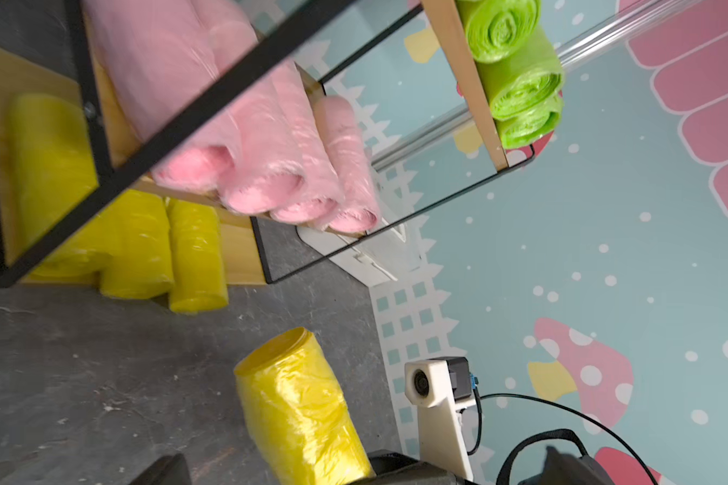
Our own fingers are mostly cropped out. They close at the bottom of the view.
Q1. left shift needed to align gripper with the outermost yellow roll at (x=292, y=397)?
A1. yes

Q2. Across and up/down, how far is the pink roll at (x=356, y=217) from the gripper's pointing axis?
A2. left: 0.1 inches / down: 1.1 inches

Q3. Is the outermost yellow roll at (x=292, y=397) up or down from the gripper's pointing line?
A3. down

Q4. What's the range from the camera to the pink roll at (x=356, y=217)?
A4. ~14.1 inches

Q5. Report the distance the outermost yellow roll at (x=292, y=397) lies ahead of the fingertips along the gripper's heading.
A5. ~3.3 inches

